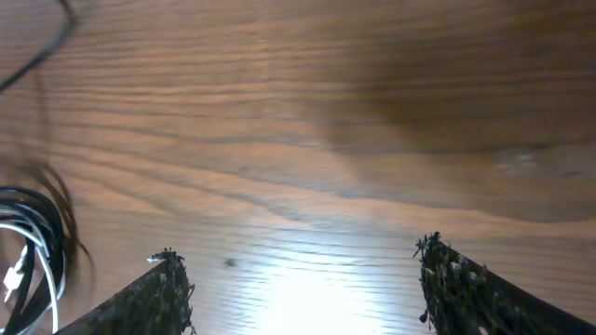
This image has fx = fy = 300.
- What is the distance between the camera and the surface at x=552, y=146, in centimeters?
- 14.8 cm
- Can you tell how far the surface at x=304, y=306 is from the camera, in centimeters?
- 18.5 cm
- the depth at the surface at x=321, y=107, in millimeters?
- 179 mm
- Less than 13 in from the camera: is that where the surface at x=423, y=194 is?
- yes
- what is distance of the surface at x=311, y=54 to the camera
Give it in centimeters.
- 17.9 cm
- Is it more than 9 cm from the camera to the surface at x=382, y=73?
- yes
